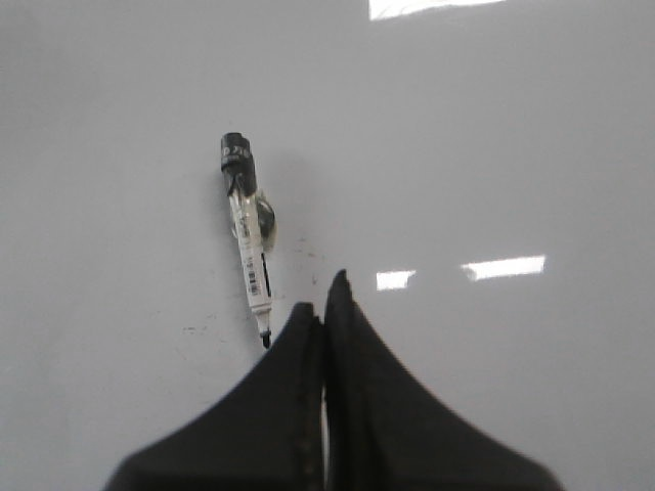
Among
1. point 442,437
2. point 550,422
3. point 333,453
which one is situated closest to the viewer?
point 442,437

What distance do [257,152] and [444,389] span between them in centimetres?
20.3

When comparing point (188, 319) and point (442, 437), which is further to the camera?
point (188, 319)

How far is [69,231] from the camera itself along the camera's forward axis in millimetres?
347

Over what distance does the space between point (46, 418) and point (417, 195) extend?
28.4 centimetres

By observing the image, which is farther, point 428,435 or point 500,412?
point 500,412

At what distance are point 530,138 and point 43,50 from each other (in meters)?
0.36

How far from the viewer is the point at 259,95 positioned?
1.187 feet

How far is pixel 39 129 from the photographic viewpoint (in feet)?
1.18

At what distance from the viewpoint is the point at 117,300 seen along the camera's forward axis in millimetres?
338

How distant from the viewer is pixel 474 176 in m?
0.35

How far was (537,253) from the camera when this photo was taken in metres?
0.34

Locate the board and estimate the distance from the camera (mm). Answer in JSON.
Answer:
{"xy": [512, 153], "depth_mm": 351}

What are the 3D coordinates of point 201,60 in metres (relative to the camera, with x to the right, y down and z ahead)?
(-0.092, -0.118, 0.366)

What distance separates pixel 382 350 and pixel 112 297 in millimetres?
292

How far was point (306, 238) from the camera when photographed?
1.131 ft

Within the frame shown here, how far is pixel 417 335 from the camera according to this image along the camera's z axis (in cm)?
33.2

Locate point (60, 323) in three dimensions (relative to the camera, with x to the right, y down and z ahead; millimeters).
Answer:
(-178, 67, 336)

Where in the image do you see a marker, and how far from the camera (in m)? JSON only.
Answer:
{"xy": [247, 238], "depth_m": 0.319}
